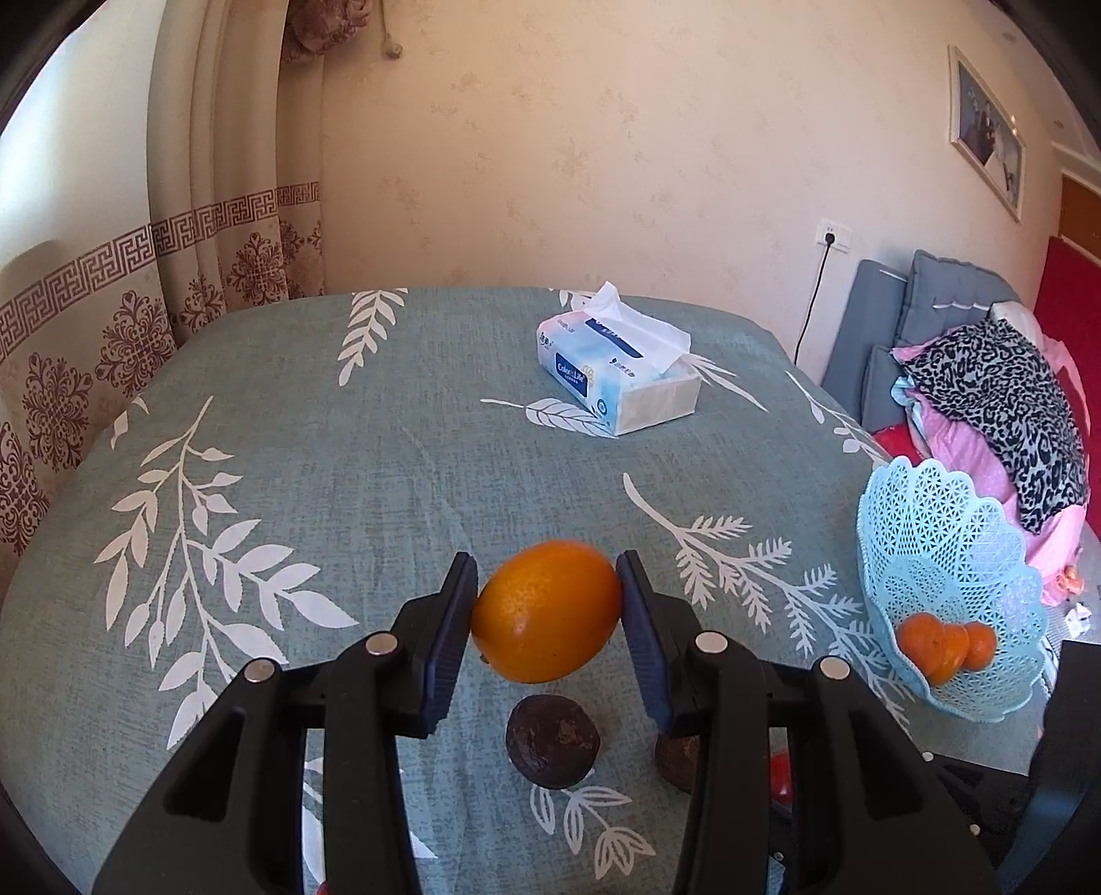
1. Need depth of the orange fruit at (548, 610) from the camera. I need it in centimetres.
10.2
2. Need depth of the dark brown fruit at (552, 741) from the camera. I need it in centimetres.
13.7
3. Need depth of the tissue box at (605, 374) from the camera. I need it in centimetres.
31.1
